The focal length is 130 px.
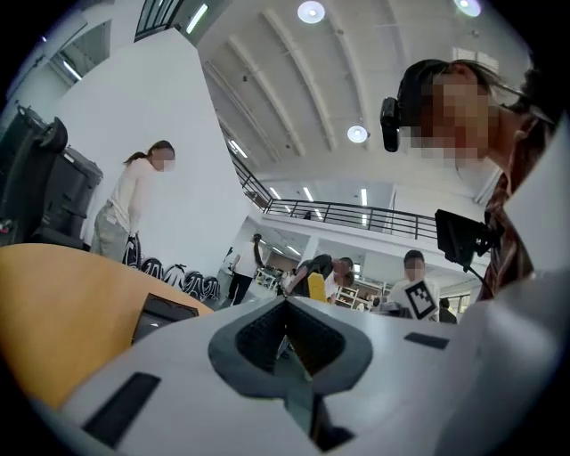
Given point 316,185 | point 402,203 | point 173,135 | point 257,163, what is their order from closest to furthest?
point 173,135, point 402,203, point 316,185, point 257,163

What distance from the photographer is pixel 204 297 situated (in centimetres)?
225.2

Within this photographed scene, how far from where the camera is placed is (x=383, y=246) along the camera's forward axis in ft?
9.859

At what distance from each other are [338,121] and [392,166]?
8.354ft

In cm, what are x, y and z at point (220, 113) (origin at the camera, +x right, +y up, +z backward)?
(-329.8, 596.4, -527.5)

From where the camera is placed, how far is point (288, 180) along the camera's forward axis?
6472mm

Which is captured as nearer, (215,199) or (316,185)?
(215,199)

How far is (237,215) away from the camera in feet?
9.984

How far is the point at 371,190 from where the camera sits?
491.6 cm

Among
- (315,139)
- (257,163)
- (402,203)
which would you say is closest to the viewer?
(402,203)

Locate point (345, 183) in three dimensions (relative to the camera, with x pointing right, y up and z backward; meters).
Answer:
(2.632, 1.967, -5.403)

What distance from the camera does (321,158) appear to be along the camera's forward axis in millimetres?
5558

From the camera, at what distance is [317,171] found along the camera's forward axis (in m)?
5.565

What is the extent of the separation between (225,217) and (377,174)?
16.785 feet

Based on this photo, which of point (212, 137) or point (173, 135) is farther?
point (212, 137)

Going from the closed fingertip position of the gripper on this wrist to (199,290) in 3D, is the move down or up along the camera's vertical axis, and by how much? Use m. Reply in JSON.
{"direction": "down", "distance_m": 1.119}

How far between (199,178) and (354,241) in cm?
389.5

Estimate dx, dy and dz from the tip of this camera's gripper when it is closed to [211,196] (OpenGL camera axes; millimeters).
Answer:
(-1420, 687, -2274)

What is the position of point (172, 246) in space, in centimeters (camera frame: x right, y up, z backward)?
(-189.8, -29.2, -188.5)

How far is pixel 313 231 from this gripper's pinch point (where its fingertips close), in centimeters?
419.1

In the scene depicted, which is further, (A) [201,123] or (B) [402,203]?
(B) [402,203]

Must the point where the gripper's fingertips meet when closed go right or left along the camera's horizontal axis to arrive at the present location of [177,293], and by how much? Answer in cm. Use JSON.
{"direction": "left", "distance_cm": 65.1}

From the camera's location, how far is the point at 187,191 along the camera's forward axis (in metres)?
1.982

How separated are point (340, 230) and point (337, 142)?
152.69 inches

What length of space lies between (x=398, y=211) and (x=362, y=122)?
3371mm

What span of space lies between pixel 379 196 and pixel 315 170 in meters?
2.991

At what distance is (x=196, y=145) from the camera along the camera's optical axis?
6.236 feet
